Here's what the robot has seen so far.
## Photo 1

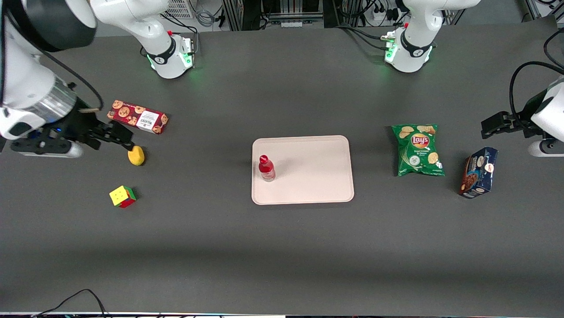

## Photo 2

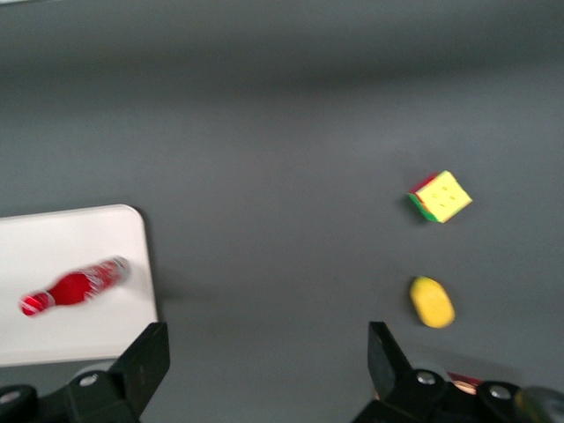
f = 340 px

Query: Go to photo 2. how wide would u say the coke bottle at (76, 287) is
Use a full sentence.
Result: The coke bottle at (76, 287) has a width of 4.9 centimetres.
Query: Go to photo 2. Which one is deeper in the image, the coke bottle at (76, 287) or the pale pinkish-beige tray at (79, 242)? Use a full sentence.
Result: Between the pale pinkish-beige tray at (79, 242) and the coke bottle at (76, 287), the one lying at greater depth is the pale pinkish-beige tray.
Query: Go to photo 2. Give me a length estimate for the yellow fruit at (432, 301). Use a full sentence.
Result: The object referred to as the yellow fruit at (432, 301) is roughly 8.4 centimetres long.
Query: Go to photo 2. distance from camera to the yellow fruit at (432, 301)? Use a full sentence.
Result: The camera sees the yellow fruit at (432, 301) at a depth of 52.2 centimetres.
